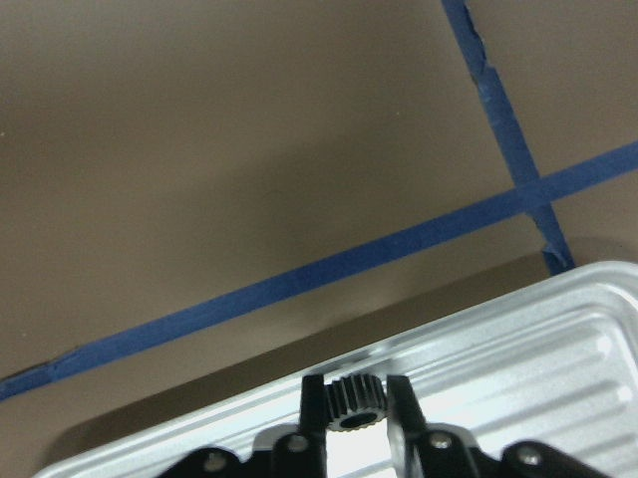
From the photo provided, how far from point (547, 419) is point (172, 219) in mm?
162

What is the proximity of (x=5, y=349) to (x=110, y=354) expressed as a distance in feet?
0.15

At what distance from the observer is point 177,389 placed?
182 mm

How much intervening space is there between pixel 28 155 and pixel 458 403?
200 millimetres

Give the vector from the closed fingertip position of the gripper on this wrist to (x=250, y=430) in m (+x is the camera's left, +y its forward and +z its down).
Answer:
(0.039, 0.017, 0.016)

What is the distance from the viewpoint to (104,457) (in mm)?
173

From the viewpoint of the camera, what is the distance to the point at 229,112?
0.19 metres

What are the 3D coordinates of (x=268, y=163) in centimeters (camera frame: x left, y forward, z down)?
(2.1, 18.6, -3.0)

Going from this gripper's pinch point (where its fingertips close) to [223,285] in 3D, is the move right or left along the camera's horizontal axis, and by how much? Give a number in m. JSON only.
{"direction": "left", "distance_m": 0.050}

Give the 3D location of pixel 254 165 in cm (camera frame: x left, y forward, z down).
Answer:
(2.7, 18.6, -2.9)

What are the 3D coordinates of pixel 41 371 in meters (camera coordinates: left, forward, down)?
(0.113, 0.187, 0.054)

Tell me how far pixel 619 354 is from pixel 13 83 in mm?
266

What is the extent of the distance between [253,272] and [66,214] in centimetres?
8.2

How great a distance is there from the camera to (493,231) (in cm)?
17.7

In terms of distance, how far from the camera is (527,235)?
0.18 metres

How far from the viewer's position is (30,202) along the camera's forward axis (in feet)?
0.63

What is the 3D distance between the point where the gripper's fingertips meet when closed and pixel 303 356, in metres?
0.03

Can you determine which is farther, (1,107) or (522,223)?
(1,107)

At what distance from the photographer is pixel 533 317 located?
170 mm

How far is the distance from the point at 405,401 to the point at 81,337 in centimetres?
13.2

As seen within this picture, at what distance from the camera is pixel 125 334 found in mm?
186

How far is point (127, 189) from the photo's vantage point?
190mm

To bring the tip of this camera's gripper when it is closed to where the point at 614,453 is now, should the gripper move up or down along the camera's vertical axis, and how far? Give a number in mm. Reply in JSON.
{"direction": "down", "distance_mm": 20}

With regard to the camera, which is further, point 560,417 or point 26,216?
point 26,216
